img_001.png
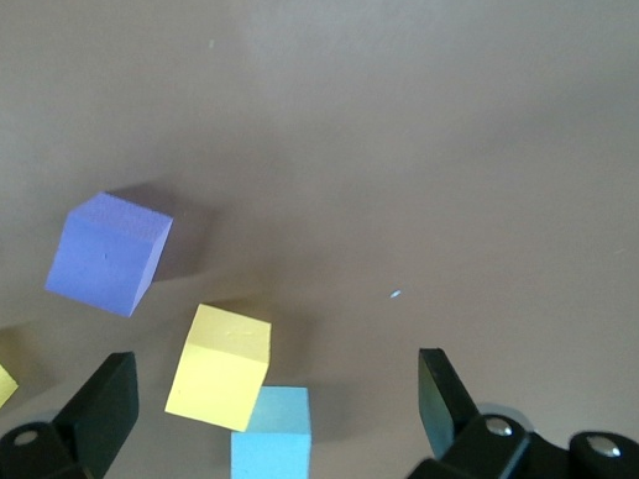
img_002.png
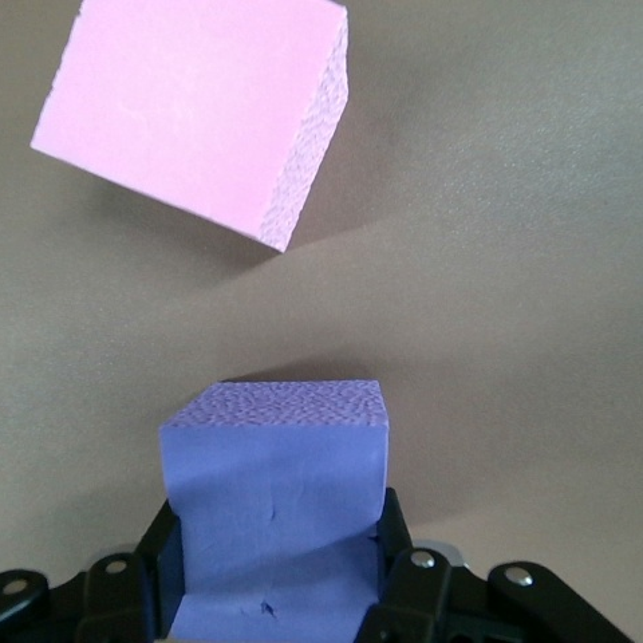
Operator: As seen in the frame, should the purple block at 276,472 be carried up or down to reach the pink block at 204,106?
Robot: up
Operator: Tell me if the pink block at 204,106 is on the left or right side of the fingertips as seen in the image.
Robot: left
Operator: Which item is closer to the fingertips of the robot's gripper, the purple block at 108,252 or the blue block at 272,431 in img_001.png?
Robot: the purple block
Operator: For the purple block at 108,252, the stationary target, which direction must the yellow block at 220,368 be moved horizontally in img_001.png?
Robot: left
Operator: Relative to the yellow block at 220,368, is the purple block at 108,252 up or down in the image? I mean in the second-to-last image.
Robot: up
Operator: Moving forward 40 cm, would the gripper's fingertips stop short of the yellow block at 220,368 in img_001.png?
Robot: no
